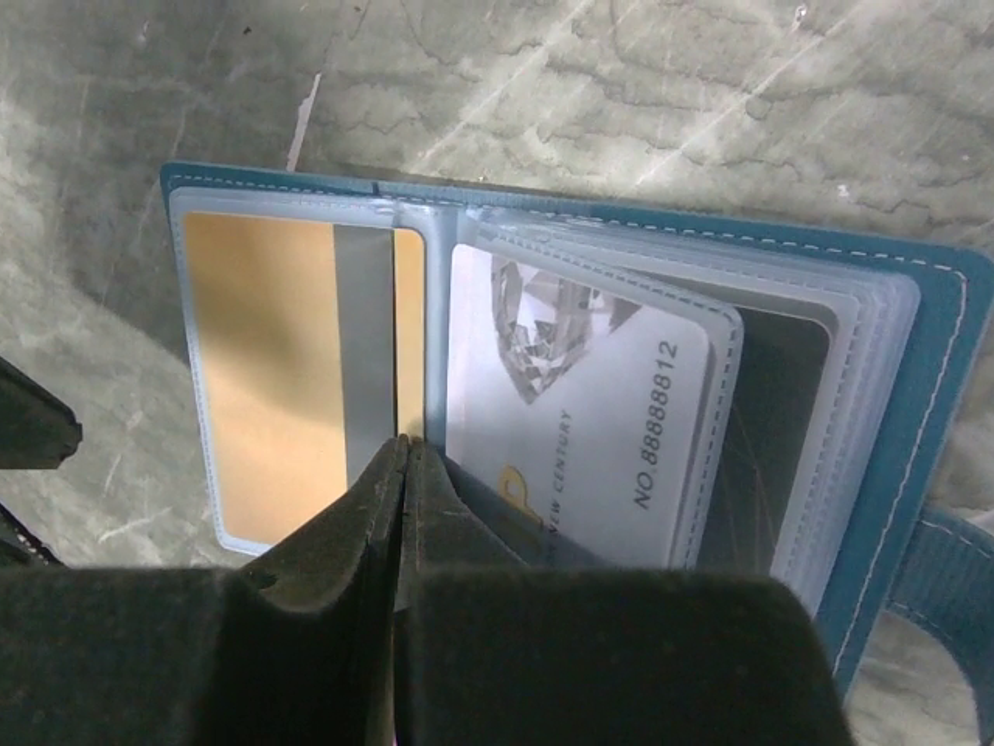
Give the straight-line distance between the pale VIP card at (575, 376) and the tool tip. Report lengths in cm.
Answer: About 5.4 centimetres.
